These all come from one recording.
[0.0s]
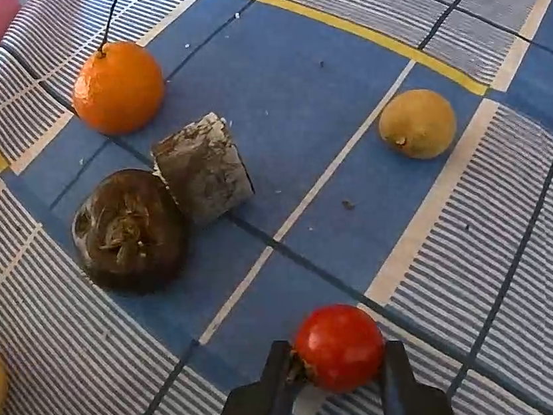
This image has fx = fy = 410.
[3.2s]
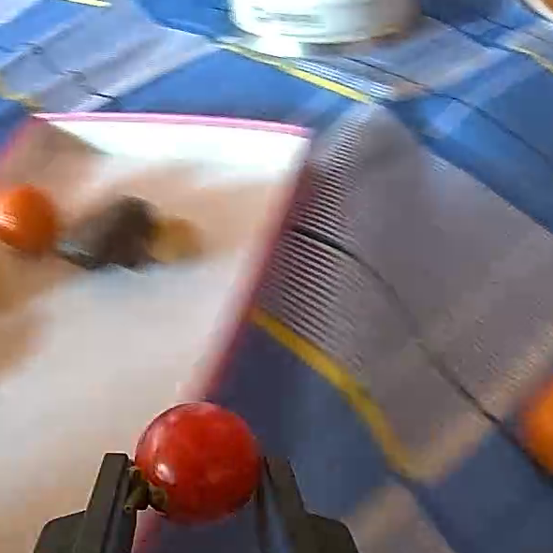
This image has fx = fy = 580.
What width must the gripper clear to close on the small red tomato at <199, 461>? 2.7 cm
